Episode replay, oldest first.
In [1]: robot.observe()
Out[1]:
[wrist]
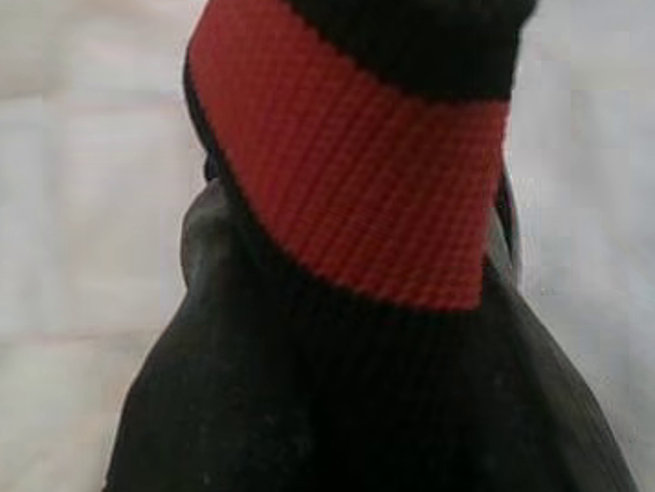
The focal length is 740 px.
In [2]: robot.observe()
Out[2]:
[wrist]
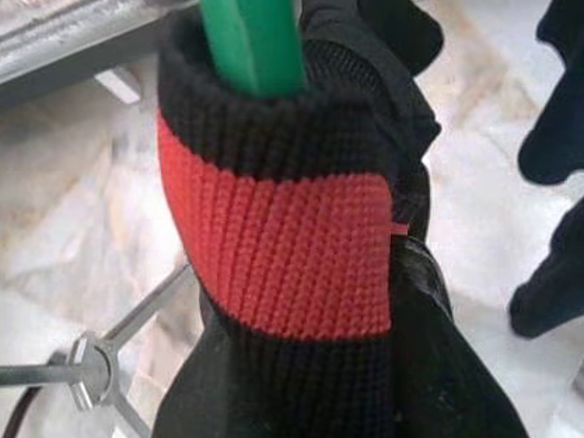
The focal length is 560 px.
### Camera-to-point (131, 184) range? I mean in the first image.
Approximately 79.0 cm

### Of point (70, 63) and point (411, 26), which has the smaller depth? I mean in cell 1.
Point (411, 26)

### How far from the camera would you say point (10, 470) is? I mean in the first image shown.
Approximately 76.7 cm

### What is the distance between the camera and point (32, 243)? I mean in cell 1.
Approximately 79.2 cm

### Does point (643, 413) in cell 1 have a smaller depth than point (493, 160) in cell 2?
Yes

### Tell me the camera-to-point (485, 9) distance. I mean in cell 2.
Approximately 88.3 cm

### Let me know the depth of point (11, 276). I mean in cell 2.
Approximately 104.0 cm

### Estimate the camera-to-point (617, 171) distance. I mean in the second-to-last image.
Approximately 73.6 cm

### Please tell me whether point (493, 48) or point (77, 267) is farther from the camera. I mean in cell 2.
Point (77, 267)

